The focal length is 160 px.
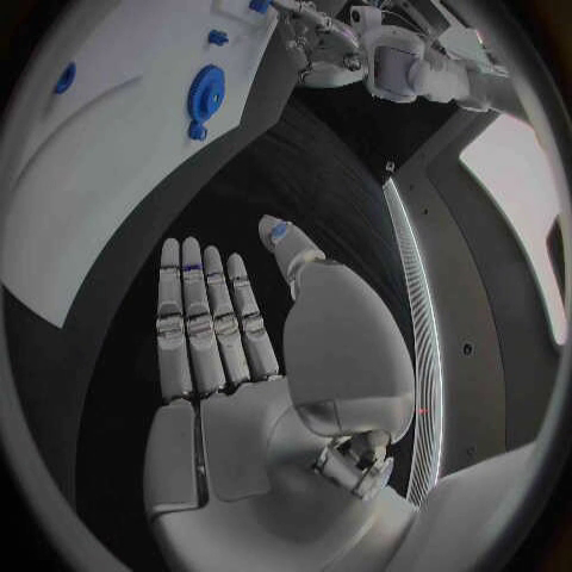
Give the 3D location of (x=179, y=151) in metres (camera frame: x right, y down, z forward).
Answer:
(-0.133, -0.139, 0.153)

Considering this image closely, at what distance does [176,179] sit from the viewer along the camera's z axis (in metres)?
0.189

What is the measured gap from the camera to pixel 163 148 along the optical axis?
0.123 meters

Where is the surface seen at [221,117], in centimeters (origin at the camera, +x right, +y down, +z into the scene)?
(-10.1, -22.3, 19.7)

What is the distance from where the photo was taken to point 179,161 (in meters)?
0.164

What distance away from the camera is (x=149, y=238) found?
0.185m

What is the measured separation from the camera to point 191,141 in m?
0.165

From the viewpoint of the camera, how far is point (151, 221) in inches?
6.83

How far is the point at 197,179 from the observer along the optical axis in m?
0.249

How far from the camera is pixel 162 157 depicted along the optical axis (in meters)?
0.129

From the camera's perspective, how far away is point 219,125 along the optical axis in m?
0.210

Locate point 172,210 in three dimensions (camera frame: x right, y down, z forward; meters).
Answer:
(-0.182, -0.100, 0.217)
